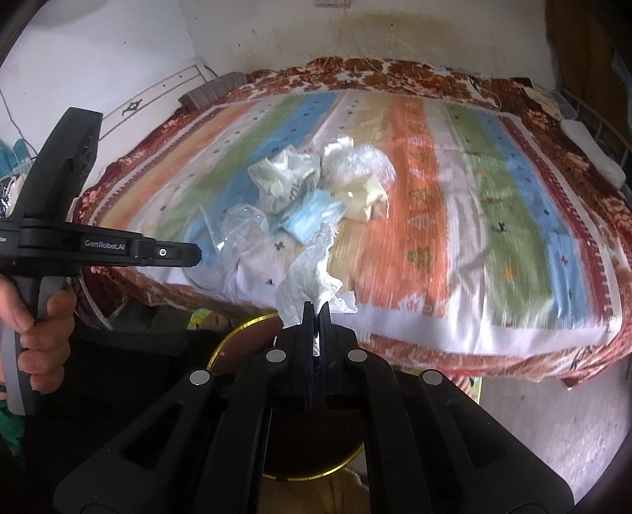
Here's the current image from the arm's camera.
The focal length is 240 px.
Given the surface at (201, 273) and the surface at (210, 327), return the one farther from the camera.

The surface at (210, 327)

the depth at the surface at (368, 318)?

12 inches

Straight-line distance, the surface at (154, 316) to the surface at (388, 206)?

43 inches

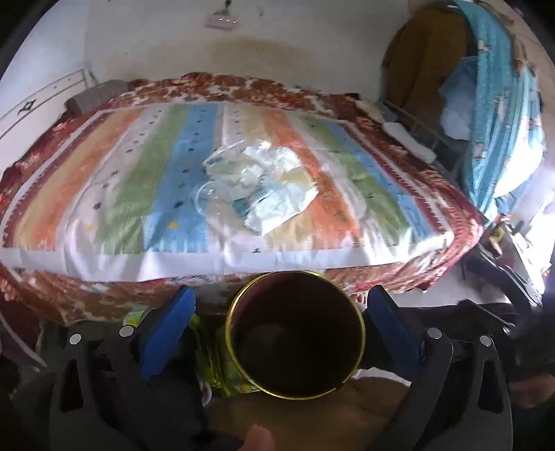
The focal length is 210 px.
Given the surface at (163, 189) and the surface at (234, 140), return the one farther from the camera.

The surface at (234, 140)

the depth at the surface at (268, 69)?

42 inches

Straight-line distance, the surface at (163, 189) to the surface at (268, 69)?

46 inches

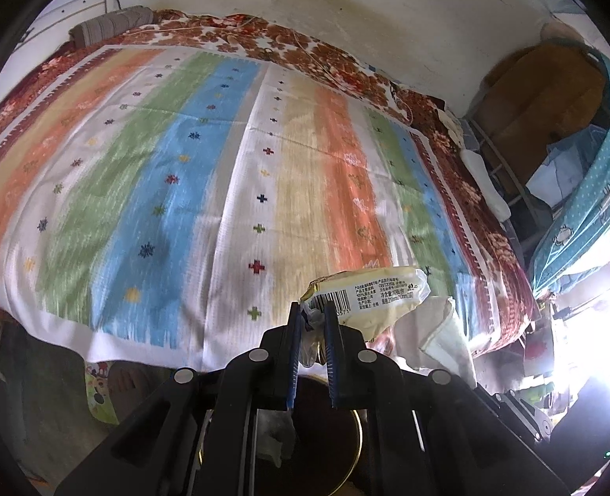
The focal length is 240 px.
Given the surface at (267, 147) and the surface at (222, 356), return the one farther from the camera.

The surface at (267, 147)

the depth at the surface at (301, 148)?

18 inches

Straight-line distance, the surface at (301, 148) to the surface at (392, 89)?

33 inches

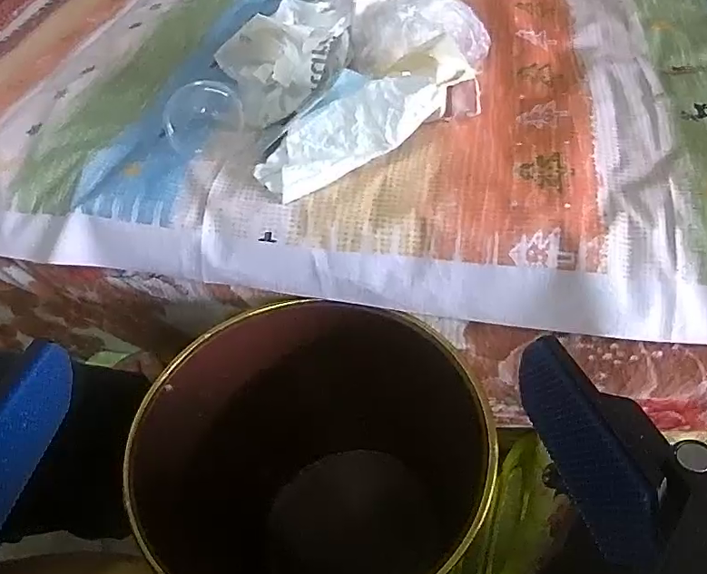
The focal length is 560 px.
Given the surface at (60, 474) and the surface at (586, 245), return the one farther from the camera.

The surface at (60, 474)

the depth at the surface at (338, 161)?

15 inches

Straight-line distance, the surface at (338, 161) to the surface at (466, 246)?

4 inches

